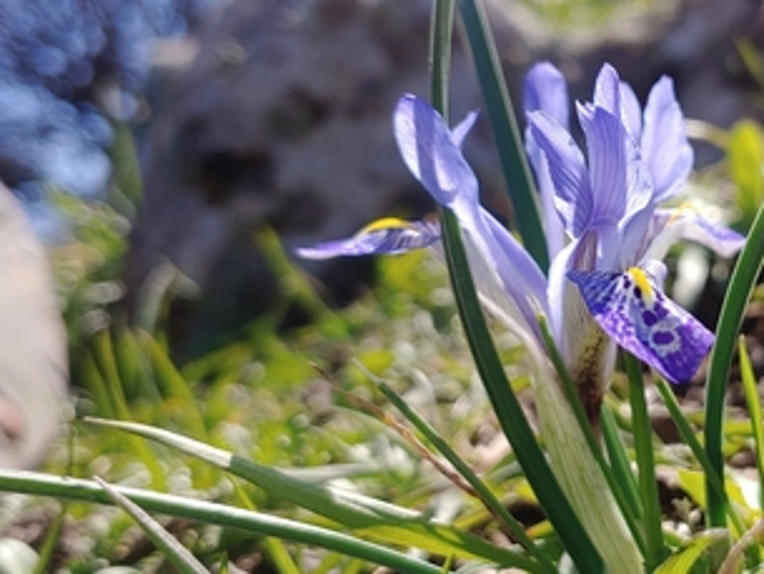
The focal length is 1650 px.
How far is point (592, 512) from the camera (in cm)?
24.1
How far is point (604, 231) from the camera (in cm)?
23.4
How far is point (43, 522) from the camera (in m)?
0.33
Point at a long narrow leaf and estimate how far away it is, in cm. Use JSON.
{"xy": [346, 505], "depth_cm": 23.4}
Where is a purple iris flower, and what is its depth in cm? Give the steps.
Position in the image: (577, 224)
Edges: (397, 114), (712, 334)
Size in the image = √((712 - 397)² + (334 - 114)²) = 384 px
Real size ≈ 5.5 cm
Distance = focal length × real size / size in the image = 1650 × 5.5 / 384 = 23.6 cm
